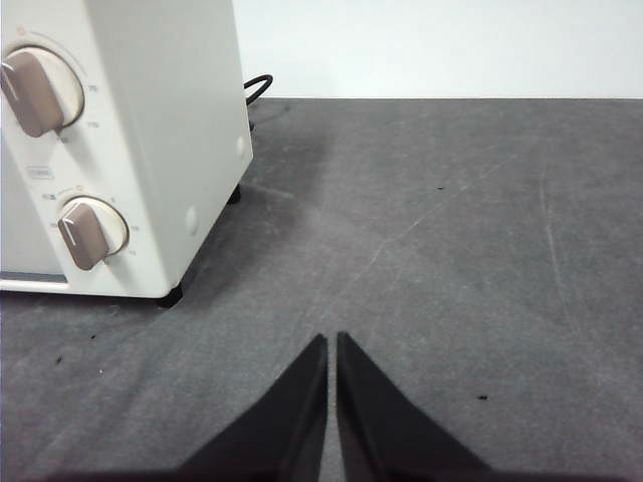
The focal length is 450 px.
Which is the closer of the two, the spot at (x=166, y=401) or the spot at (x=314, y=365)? The spot at (x=314, y=365)
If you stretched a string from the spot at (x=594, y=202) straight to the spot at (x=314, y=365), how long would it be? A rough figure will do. 39 centimetres
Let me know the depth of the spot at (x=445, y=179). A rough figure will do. 46 centimetres
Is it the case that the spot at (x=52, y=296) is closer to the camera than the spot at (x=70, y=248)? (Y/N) N
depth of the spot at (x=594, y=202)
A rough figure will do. 41 centimetres
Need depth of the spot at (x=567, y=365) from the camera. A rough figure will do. 26 centimetres
